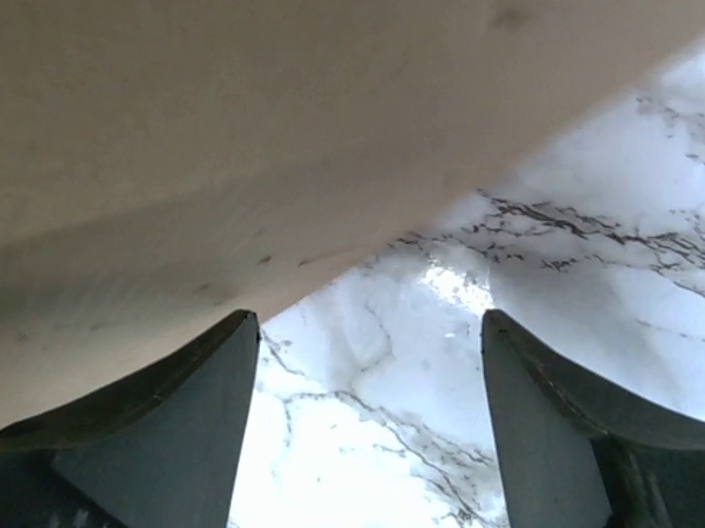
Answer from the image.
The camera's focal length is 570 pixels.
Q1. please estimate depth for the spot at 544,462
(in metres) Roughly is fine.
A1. about 0.09 m

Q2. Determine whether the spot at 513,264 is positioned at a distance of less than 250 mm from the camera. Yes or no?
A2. yes

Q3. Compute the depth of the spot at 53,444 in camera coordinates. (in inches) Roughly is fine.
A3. about 3 in

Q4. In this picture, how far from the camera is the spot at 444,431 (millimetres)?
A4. about 225 mm

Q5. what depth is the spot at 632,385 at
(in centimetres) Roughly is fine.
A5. about 18 cm

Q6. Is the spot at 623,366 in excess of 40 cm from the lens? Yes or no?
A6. no

